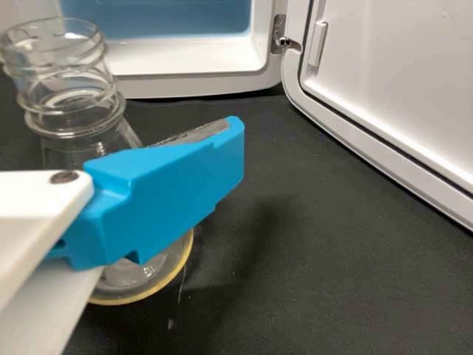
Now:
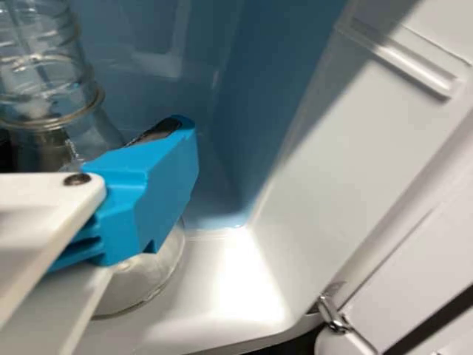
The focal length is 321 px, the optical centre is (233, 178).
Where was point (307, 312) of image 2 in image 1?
[271, 50]
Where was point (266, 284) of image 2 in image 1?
[255, 52]
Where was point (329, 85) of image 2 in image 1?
out of view
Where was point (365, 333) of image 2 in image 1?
[293, 37]
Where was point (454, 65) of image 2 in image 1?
out of view
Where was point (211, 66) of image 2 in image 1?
out of view
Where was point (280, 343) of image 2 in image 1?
[268, 92]
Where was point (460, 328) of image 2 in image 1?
out of view
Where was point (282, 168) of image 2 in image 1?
out of view
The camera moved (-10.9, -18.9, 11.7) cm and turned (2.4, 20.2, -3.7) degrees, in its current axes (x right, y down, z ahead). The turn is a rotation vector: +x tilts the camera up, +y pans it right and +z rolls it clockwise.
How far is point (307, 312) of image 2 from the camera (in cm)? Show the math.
Match in image 1: (271, 50)
Lens distortion: small
Without the rotation = (271, 50) rotated by (-2.4, -20.2, 3.7) degrees = (165, 62)
Parallax in y = 62 − 312 = -250 px
Pixels from centre = 62 − 178 = -116 px
Depth = (focal length × move down − pixels from centre × move ahead) / parallax = (321 × (-18.9) − (-116) × 11.7) / (-250) = (-6066.9 − (-1357.2)) / (-250) = -4709.7 / (-250) = 18.8 cm
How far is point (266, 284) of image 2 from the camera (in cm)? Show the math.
Match in image 1: (255, 52)
Lens distortion: small
Without the rotation = (255, 52) rotated by (-2.4, -20.2, 3.7) degrees = (148, 61)
Parallax in y = 61 − 284 = -223 px
Pixels from centre = 61 − 178 = -117 px
Depth = (focal length × move down − pixels from centre × move ahead) / parallax = (321 × (-18.9) − (-117) × 11.7) / (-223) = (-6066.9 − (-1368.9)) / (-223) = -4698 / (-223) = 21.1 cm
